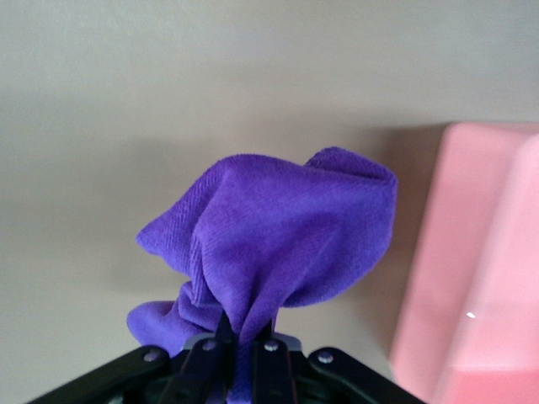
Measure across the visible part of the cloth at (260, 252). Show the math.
Actual size ≈ 7.6 cm
Edges: (190, 187), (315, 302)
Size in pixels = sqrt((315 - 190)^2 + (302 - 187)^2) = 170 px
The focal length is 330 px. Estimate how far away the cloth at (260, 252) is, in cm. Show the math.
Depth = focal length * actual size / size in pixels = 330 * 7.6 / 170 = 14.8 cm
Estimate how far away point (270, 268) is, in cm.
13.8
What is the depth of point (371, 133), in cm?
28.3
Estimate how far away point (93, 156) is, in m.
0.279
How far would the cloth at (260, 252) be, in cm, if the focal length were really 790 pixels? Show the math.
Depth = focal length * actual size / size in pixels = 790 * 7.6 / 170 = 35.3 cm
